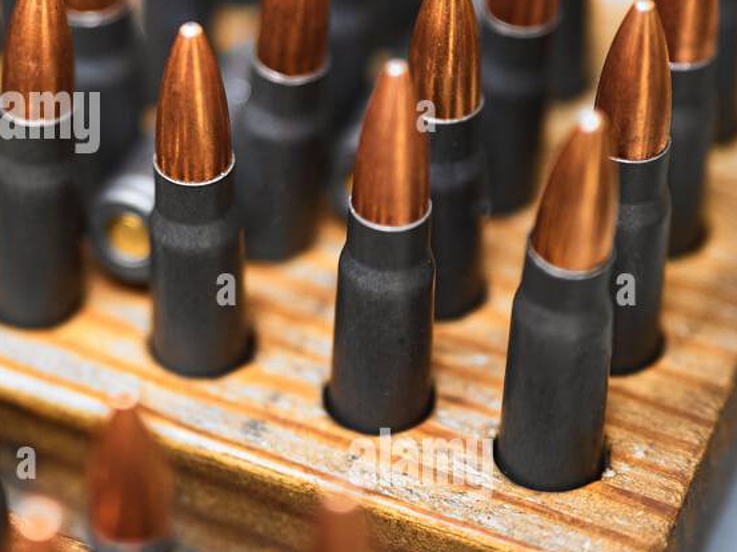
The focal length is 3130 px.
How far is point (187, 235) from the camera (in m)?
0.338
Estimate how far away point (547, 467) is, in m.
0.329
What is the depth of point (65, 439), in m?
0.348
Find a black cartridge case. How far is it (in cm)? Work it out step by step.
Pixel: (557, 378)
Edge pixels: (547, 488), (564, 271)
Apparent size = √((564 - 547)² + (488 - 271)²) = 218 px
True size ≈ 2.3 cm
Distance from the camera = focal length × true size / apparent size = 3130 × 2.3 / 218 = 33.0 cm
